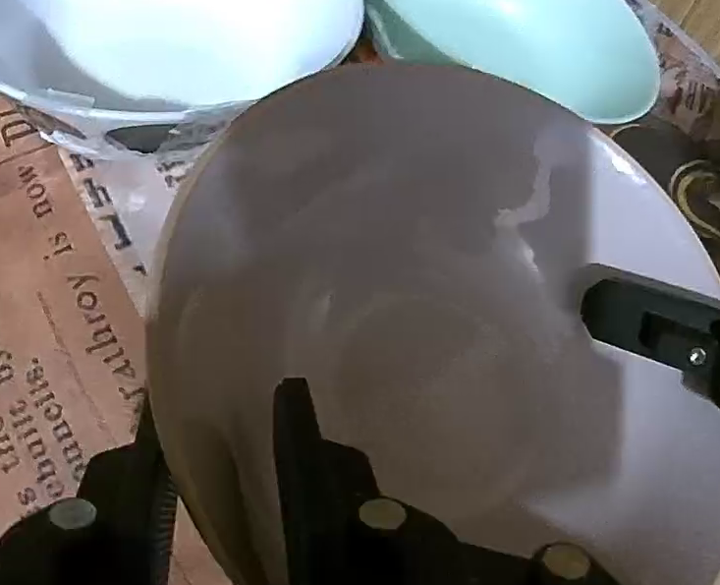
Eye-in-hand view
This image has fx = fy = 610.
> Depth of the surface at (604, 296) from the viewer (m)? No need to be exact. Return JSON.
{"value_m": 0.17}
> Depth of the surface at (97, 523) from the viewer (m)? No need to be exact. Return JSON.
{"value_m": 0.07}
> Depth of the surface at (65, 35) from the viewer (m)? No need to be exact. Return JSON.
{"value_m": 0.20}
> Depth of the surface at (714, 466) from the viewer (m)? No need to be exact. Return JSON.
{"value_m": 0.14}
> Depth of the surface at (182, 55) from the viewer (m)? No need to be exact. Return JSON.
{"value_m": 0.21}
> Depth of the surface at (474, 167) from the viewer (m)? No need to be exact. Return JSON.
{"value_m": 0.17}
